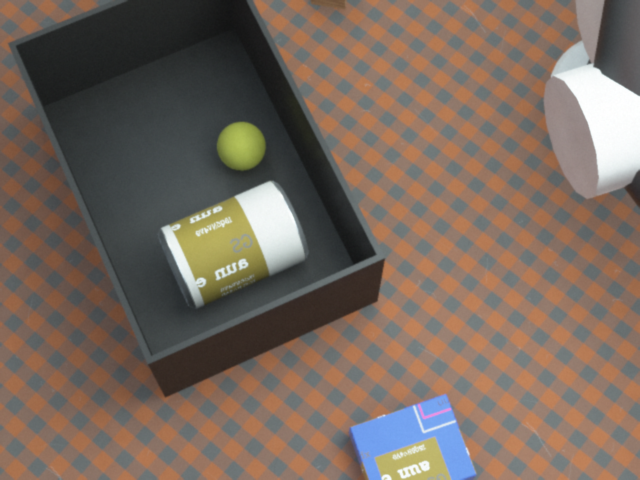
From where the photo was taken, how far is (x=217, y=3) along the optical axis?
1121 millimetres

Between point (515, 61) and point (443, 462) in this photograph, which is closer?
point (443, 462)

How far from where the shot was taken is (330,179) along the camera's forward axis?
1032mm

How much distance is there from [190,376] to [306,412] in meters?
0.103

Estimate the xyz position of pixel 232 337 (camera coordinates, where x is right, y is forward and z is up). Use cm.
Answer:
(-6.9, 98.7, -7.7)

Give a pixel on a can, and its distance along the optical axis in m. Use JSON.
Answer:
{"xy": [233, 244], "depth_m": 1.028}

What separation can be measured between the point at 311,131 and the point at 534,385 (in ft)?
0.944

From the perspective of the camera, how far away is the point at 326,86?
1159 millimetres

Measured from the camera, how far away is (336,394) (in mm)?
1064

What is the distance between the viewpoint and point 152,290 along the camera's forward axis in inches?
42.91

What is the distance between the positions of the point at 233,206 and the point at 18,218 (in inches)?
8.20

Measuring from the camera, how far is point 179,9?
1.101 m

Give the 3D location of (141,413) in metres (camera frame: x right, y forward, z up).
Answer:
(-0.150, 1.057, -0.146)

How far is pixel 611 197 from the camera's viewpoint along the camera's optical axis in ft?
3.689

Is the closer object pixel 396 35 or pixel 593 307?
pixel 593 307

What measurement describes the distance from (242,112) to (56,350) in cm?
27.1

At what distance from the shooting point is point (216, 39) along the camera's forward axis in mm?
1171

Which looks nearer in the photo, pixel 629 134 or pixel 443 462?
pixel 629 134
